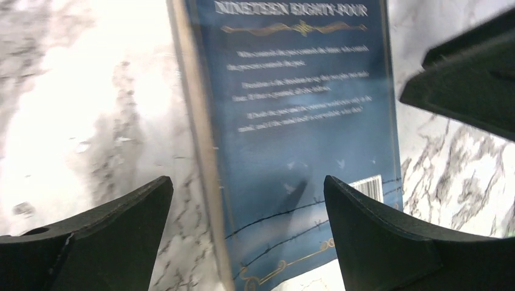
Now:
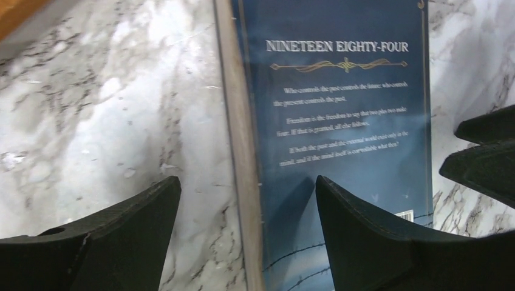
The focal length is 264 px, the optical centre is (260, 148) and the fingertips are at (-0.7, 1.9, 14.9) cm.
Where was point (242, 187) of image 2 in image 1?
[204, 158]
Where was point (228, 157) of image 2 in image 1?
[188, 129]
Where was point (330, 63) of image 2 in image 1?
[286, 26]
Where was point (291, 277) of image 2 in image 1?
[259, 245]
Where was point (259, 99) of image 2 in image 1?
[212, 62]
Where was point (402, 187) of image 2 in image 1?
[368, 152]
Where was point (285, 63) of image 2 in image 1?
[237, 26]
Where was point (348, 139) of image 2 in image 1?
[310, 104]
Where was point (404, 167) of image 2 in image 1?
[369, 133]
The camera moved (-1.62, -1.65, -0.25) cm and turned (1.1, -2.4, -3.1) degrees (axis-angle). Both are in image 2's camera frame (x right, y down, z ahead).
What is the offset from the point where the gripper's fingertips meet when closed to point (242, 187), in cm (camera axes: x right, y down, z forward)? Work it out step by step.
Same point in image 1: (204, 158)
Lens distortion: small
Corrected for the turn = (204, 158) rotated by (-1.1, 2.4, 3.1) degrees = (215, 160)
Parallax in x = 215 − 242 = -27 px
Pixels from centre = 215 − 260 = -45 px
Depth = (focal length × move right − pixels from centre × move ahead) ÷ parallax = (264 × (-1.62) − (-45) × (-0.25)) ÷ (-27) = (-427.68 − 11.25) ÷ (-27) = -438.93 ÷ (-27) = 16.3 cm
Right of the camera = (x − centre x) × depth ÷ focal length = (242 − 260) × 16.3 ÷ 264 = -1.1 cm
Down from the camera = (y − centre y) × depth ÷ focal length = (187 − 148) × 16.3 ÷ 264 = 2.4 cm
From the fingertips = (right, down, depth) − fingertips = (-1.1, 2.4, 16.3) − (-0.7, 1.9, 14.9) = (-0.4, 0.5, 1.4) cm
Would closing now pinch that exact spot? maybe
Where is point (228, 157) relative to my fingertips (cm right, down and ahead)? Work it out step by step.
Same point in image 1: (188, 129)
Lens distortion: small
Corrected for the turn = (188, 129) rotated by (-1.1, 2.4, 3.1) degrees = (201, 131)
Parallax in x = 201 − 228 = -27 px
Pixels from centre = 201 − 260 = -59 px
Depth = (focal length × move right − pixels from centre × move ahead) ÷ parallax = (264 × (-1.62) − (-59) × (-0.25)) ÷ (-27) = (-427.68 − 14.75) ÷ (-27) = -442.43 ÷ (-27) = 16.4 cm
Right of the camera = (x − centre x) × depth ÷ focal length = (228 − 260) × 16.4 ÷ 264 = -2.0 cm
Down from the camera = (y − centre y) × depth ÷ focal length = (157 − 148) × 16.4 ÷ 264 = 0.6 cm
From the fingertips = (right, down, depth) − fingertips = (-2.0, 0.6, 16.4) − (-0.7, 1.9, 14.9) = (-1.3, -1.3, 1.5) cm
Would closing now pinch that exact spot? no
